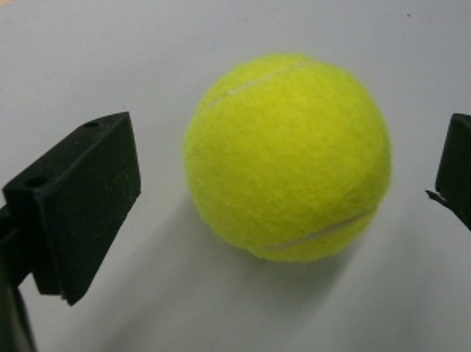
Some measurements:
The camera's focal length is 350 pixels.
Not the length, the width: how wide is the fuzzy yellow-green tennis ball?
Answer: Around 5.9 centimeters across.
Guess how far the fuzzy yellow-green tennis ball is from the lens.
Answer: Approximately 8.5 centimeters.
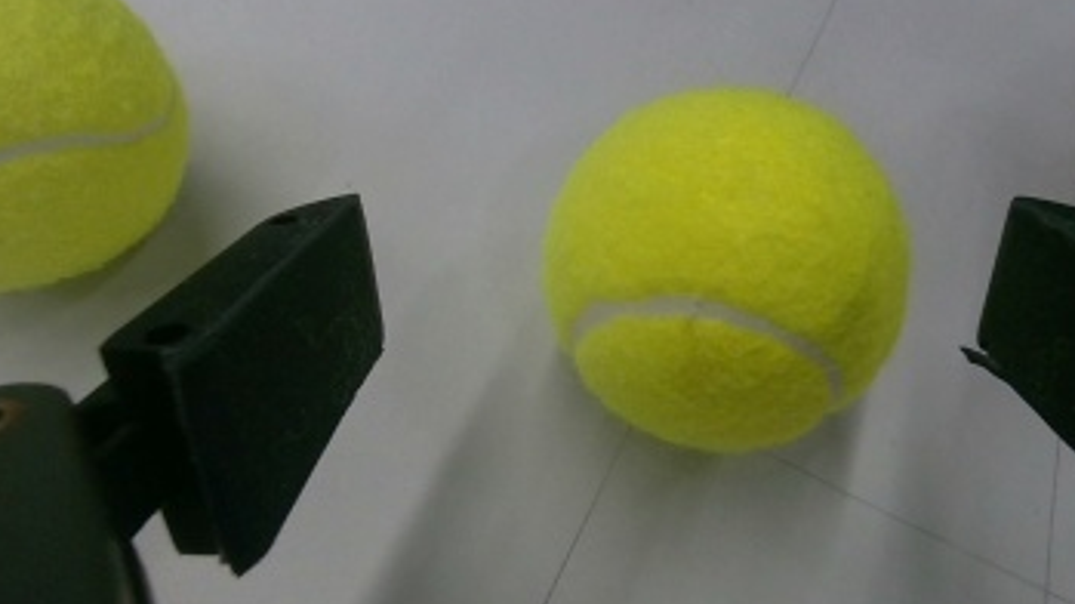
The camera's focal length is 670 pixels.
Guess how far the fuzzy yellow-green tennis ball at [725, 254] is from the lens.
Answer: Approximately 9.6 centimeters.
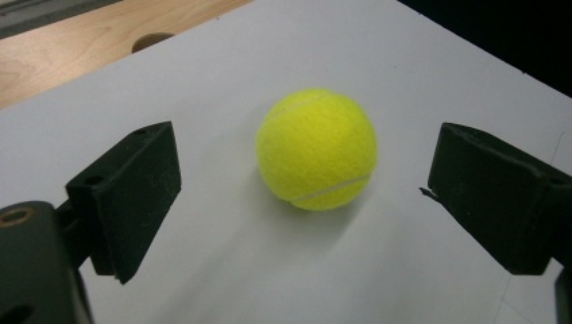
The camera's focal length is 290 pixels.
Guess how far the fuzzy yellow-green tennis ball is from the lens.
Answer: Approximately 13.4 centimeters.
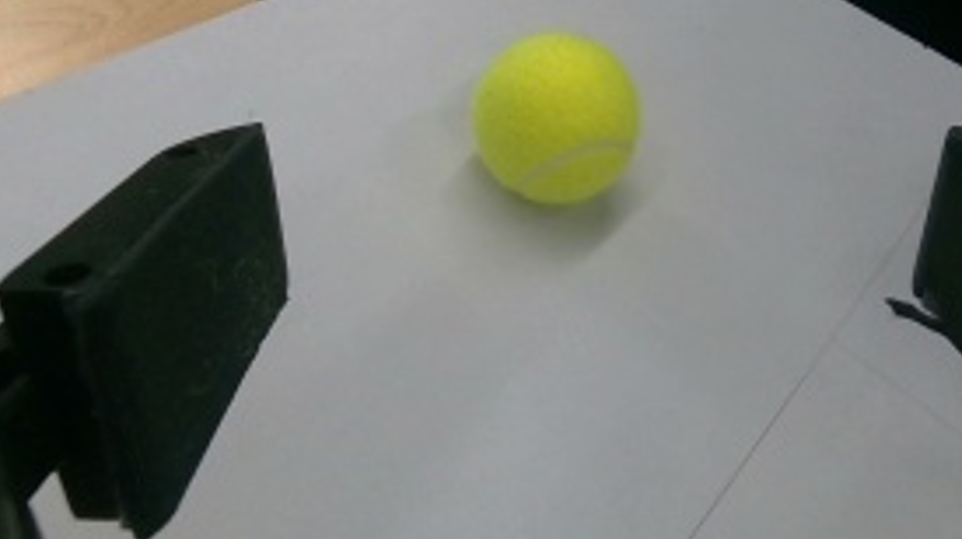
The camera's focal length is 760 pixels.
Guess how far the fuzzy yellow-green tennis ball is from the lens.
Answer: Approximately 27.2 centimeters.
